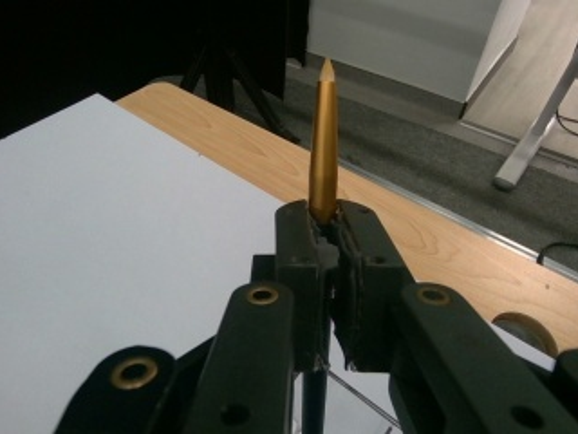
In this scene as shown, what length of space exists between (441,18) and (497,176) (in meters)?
0.605

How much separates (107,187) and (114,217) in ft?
0.152

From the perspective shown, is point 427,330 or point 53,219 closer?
point 427,330

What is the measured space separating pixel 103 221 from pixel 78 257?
0.140 feet

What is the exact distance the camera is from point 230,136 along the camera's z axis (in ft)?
1.603

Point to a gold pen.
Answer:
(324, 136)

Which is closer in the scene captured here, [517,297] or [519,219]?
[517,297]

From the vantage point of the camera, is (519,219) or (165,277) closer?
(165,277)

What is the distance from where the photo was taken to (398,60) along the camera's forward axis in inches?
62.98

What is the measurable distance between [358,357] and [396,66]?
5.658 ft

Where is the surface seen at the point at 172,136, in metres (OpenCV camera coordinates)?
(-0.145, -0.100, 0.487)

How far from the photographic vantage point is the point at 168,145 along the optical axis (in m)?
0.439

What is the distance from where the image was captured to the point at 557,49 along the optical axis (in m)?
2.002

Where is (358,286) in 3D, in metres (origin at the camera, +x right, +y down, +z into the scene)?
(0.014, 0.014, 0.077)

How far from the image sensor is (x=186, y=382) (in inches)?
2.39

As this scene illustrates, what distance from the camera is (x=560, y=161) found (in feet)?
4.730

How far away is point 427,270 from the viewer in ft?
1.167

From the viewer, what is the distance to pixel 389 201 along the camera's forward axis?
0.416 metres
